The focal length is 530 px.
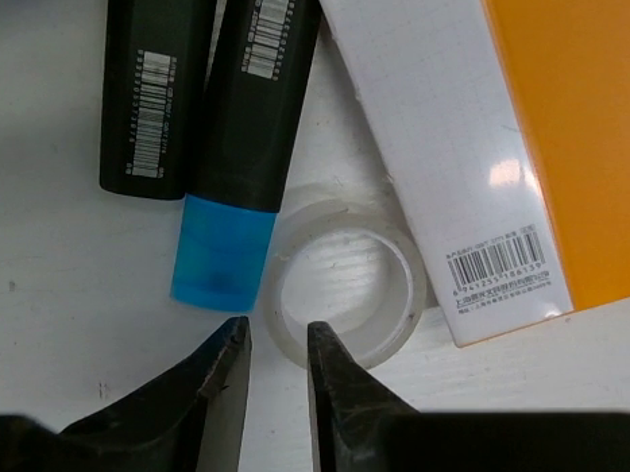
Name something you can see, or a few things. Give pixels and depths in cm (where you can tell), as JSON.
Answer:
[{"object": "clear tape roll", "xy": [347, 213]}, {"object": "blue-capped marker", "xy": [246, 120], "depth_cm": 14.2}, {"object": "black marker", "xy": [155, 65], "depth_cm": 13.5}]

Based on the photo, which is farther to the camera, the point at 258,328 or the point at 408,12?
the point at 258,328

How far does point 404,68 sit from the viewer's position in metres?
0.140

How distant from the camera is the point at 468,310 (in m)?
0.160

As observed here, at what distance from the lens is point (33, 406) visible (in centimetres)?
17.2

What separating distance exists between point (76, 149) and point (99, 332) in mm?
59

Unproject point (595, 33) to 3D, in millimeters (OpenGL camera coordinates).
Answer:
(67, 48, -132)

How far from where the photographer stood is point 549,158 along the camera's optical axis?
0.465 feet

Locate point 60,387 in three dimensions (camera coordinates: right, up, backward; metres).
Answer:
(-0.086, -0.051, -0.171)

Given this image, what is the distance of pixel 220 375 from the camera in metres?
0.099

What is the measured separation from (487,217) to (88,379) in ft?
0.448

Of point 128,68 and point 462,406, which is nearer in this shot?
point 128,68

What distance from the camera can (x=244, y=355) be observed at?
0.408 ft

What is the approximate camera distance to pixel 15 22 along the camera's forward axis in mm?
144

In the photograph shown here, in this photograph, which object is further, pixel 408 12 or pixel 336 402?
pixel 408 12

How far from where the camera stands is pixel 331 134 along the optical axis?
16.1cm

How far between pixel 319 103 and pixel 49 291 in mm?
102

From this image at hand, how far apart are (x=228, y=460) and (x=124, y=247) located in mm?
85
